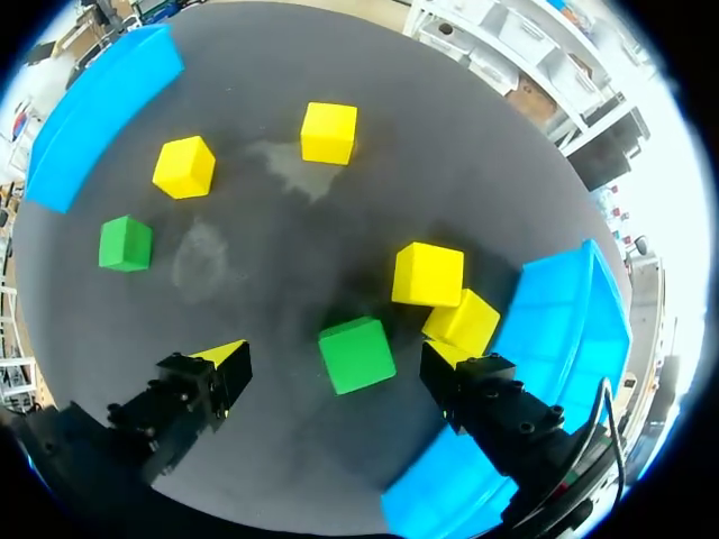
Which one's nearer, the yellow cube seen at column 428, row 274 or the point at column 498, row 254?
The yellow cube seen at column 428, row 274 is nearer.
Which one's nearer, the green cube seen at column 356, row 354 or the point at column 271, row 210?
The green cube seen at column 356, row 354 is nearer.
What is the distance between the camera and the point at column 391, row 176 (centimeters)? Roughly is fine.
15 cm or so.
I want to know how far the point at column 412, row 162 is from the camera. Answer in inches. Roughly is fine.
6 in or so.
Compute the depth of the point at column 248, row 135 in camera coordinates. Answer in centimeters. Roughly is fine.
The point at column 248, row 135 sits about 15 cm away.
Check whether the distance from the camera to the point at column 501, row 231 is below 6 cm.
nope
